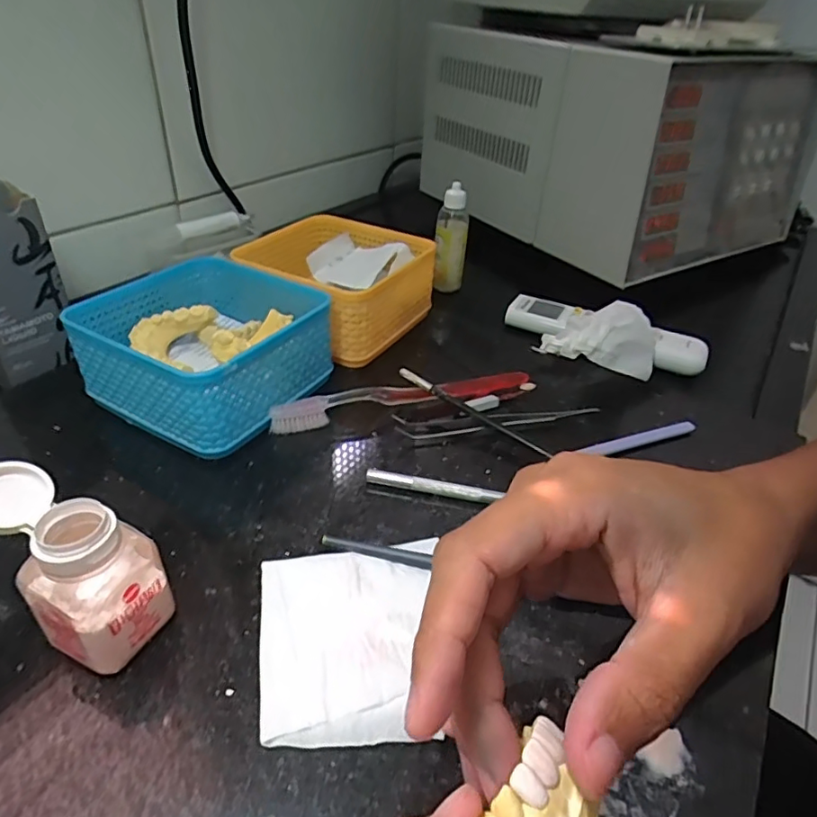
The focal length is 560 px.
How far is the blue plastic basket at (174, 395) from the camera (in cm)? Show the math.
Edges: (72, 353), (332, 353)
Real size across the view ~ 18.2 cm
Apparent size = 332 - 72 = 260 px
Distance = focal length * real size / apparent size = 560 * 18.2 / 260 = 39.2 cm
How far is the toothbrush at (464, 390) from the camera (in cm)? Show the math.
Edges: (270, 421), (526, 374)
Real size across the view ~ 18.1 cm
Apparent size = sqrt((526 - 270)**2 + (421 - 374)**2) = 260 px
Distance = focal length * real size / apparent size = 560 * 18.1 / 260 = 39.0 cm
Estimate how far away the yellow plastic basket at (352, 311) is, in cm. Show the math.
Edges: (277, 229), (392, 344)
Real size across the view ~ 14.0 cm
Apparent size = sqrt((392 - 277)**2 + (344 - 229)**2) = 163 px
Distance = focal length * real size / apparent size = 560 * 14.0 / 163 = 48.1 cm
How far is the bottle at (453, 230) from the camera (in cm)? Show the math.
Edges: (456, 180), (445, 293)
Real size across the view ~ 11.8 cm
Apparent size = sqrt((456 - 445)**2 + (293 - 180)**2) = 114 px
Distance = focal length * real size / apparent size = 560 * 11.8 / 114 = 58.0 cm
